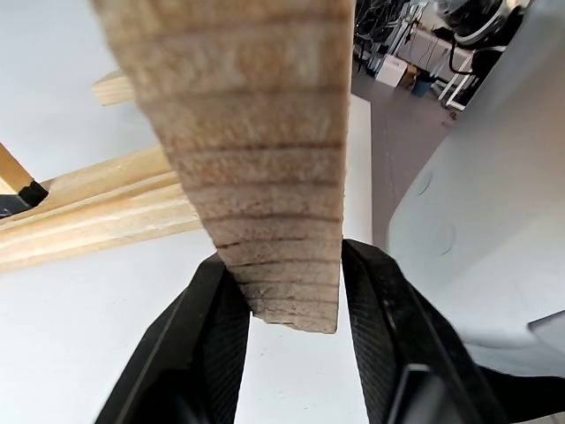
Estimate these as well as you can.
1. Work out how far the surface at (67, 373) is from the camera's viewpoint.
Around 15.0 cm.
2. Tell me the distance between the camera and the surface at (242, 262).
Around 6.8 cm.
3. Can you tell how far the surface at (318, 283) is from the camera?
Around 7.3 cm.
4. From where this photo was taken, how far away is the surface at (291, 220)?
Around 6.0 cm.
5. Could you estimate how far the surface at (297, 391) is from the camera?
Around 18.4 cm.
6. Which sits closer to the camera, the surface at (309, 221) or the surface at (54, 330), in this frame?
The surface at (309, 221).
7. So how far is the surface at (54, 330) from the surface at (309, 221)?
Around 18.7 cm.
